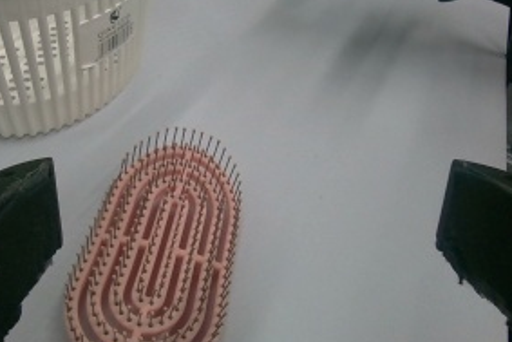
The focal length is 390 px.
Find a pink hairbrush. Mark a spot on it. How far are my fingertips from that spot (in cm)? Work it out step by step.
Where the fingertips would meet: at (249, 169), depth ≈ 11.2 cm
Pink hairbrush: at (151, 277), depth ≈ 18.1 cm
Forward = object depth - fingertip depth = 18.1 - 11.2 = 6.9 cm
Right of the fingertips ≈ -3.9 cm
Down from the fingertips ≈ 5.5 cm
Total distance = sqrt(forward^2 + right^2 + down^2) = sqrt(6.9^2 + (-3.9)^2 + 5.5^2) = 9.6 cm
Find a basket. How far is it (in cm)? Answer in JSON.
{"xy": [4, 9], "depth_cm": 16.4}
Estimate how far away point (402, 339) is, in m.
0.193
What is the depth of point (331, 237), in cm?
22.6
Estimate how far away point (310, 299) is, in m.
0.199
